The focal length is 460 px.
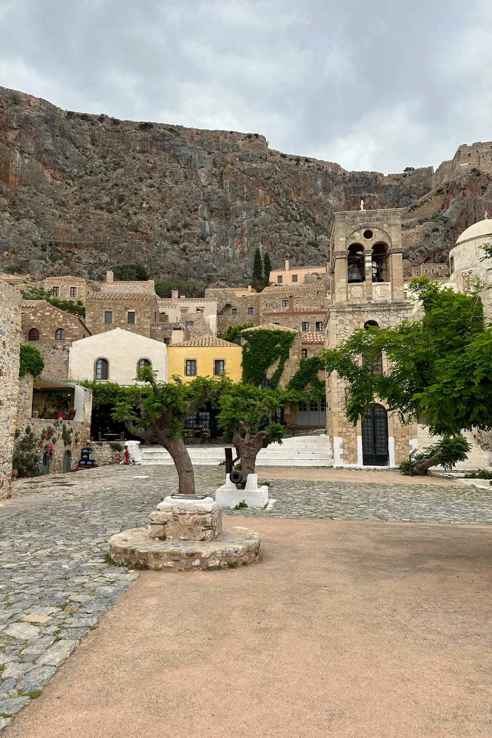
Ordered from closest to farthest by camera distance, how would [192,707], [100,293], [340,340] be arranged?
[192,707] < [340,340] < [100,293]

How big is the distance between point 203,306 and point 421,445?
33.3 m

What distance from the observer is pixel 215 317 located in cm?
4966

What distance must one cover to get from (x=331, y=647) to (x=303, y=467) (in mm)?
18459

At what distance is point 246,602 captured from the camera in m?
4.69

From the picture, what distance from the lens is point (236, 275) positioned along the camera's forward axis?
3086 inches

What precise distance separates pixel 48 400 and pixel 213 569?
2254 cm

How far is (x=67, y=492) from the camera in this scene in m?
13.5

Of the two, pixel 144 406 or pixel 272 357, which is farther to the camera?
pixel 272 357

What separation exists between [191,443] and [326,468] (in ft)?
36.0

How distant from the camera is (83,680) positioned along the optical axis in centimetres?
322

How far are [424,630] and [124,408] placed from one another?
762cm

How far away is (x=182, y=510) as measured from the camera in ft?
20.8

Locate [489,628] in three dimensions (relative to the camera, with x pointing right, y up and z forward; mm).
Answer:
(2189, -2332, 4086)

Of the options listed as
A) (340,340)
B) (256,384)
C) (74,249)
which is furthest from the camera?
(74,249)

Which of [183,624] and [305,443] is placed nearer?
[183,624]

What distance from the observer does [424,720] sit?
2.75 m

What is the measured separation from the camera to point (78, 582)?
17.2 ft

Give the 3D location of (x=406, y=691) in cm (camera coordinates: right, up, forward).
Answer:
(109, -218, 308)

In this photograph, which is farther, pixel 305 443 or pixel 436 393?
pixel 305 443

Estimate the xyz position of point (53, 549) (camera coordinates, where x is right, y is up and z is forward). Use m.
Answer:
(-2.88, -2.69, 6.80)

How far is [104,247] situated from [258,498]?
76.1 meters

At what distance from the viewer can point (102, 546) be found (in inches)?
274
